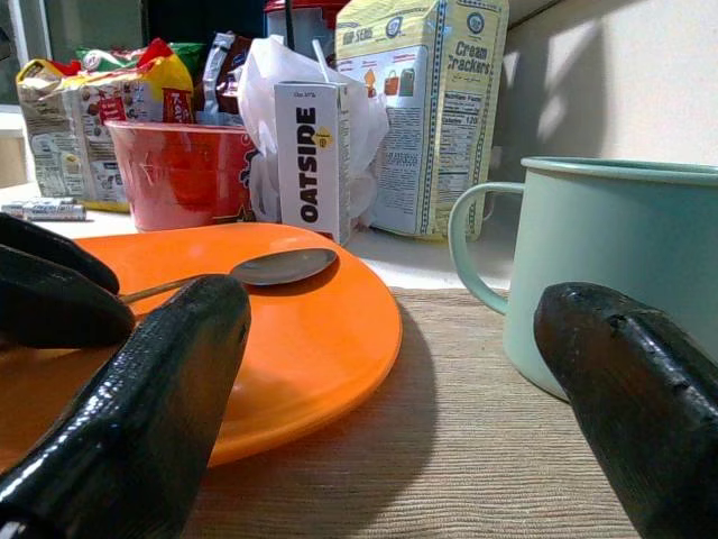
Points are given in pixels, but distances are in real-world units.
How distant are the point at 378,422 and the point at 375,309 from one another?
66mm

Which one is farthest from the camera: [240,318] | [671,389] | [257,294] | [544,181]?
[257,294]

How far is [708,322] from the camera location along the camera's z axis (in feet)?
0.435

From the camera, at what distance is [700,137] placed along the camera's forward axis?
22.5 cm

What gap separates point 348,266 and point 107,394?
19.1 centimetres

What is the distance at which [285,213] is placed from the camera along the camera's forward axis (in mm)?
333

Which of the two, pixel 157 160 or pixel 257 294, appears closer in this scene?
pixel 257 294

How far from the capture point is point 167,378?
0.061m

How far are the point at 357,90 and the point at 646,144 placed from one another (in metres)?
0.186

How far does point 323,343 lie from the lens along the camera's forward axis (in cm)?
17.3

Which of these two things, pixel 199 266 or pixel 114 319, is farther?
pixel 199 266

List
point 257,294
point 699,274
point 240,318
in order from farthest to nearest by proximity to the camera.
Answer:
point 257,294 → point 699,274 → point 240,318

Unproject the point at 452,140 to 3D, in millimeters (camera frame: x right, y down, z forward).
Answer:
(71, -92, 345)

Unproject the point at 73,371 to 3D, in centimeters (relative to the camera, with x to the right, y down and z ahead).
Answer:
(-9.2, 3.5, 14.5)

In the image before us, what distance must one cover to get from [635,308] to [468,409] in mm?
82

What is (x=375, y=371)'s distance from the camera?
0.488ft

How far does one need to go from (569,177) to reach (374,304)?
9.6 cm

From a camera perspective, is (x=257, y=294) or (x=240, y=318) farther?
(x=257, y=294)

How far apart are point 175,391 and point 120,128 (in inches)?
12.58

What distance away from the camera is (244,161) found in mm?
343

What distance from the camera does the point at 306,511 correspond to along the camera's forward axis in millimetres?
105

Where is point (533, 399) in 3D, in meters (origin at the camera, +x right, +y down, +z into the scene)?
(0.059, 0.046, 0.154)

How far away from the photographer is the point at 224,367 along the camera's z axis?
0.275 feet
